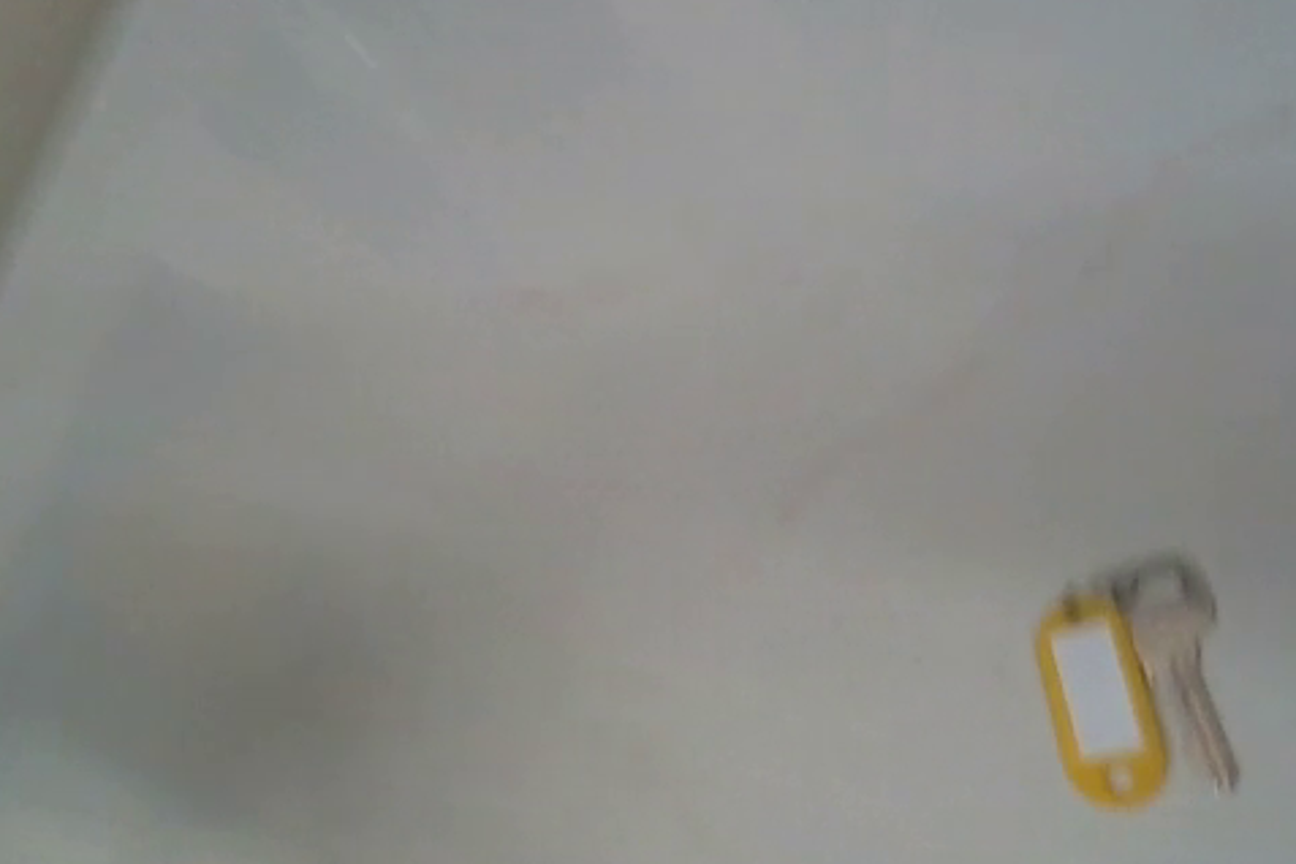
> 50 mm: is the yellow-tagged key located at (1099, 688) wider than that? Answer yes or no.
No
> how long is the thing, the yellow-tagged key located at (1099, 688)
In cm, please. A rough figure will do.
~5 cm
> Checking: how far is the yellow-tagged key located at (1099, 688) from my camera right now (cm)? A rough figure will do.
~24 cm
